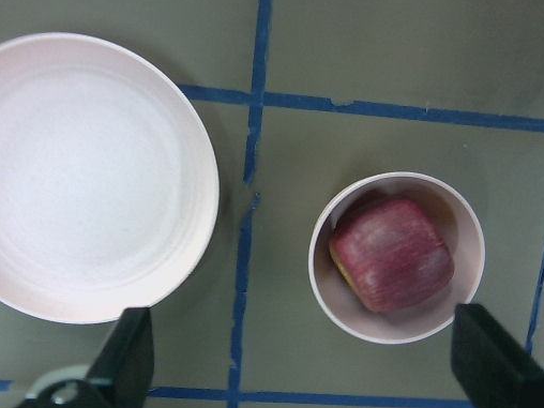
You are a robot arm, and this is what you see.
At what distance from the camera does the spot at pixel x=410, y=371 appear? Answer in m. 0.415 m.
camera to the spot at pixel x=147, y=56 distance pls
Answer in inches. Somewhere near 13.8 in.
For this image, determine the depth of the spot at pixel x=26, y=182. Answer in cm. It's 35.6 cm away.
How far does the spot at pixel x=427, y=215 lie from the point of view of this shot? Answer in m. The depth is 0.352 m.
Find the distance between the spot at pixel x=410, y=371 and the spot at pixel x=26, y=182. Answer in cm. roughly 33.3 cm
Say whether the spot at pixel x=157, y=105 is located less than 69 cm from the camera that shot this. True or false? true
